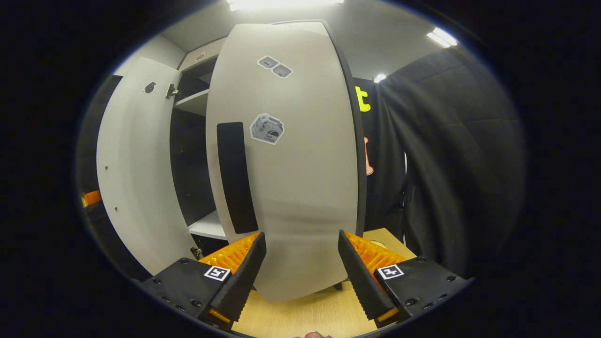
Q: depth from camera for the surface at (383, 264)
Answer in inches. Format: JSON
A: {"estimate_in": 2.9}
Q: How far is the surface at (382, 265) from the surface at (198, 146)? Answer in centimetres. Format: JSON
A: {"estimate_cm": 65.5}
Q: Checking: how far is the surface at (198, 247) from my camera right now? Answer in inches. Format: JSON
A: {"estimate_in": 15.0}
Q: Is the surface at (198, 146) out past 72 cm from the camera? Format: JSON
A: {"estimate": false}
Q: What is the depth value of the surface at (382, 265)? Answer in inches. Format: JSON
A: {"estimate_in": 2.9}
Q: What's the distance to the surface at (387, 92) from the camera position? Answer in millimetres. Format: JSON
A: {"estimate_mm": 973}
